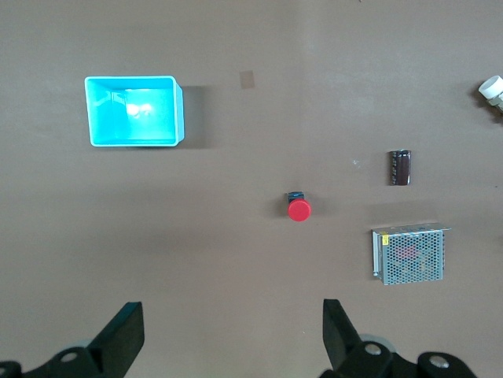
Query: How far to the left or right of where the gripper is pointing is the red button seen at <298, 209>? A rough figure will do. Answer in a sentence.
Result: The left-right offset of the red button seen at <298, 209> with respect to the end effector is 0.08 metres right.
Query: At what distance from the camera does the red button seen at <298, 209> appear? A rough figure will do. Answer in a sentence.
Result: Relative to the camera, the red button seen at <298, 209> sits at a depth of 0.51 metres.
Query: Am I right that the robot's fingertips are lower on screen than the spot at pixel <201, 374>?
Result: No.
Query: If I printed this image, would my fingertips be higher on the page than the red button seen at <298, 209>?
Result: No.
